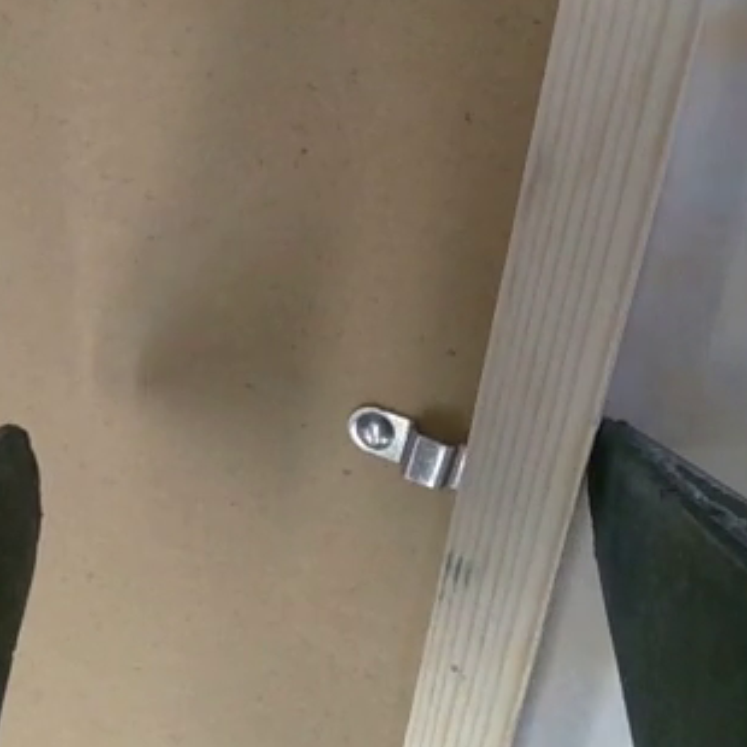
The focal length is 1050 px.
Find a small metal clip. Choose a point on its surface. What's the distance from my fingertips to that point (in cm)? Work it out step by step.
Where the fingertips would meet: pixel (312, 445), depth ~ 14.9 cm
Small metal clip: pixel (386, 437), depth ~ 16.1 cm
Ahead = object depth - fingertip depth = 16.1 - 14.9 = 1.2 cm
Right of the fingertips ~ 1.1 cm
Down from the fingertips ~ 0.0 cm
Straight-line distance = sqrt(ahead**2 + right**2 + down**2) = sqrt(1.2**2 + 1.1**2 + 0.0**2) = 1.6 cm
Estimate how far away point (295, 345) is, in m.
0.16
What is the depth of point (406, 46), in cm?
14.1
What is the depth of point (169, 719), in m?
0.20
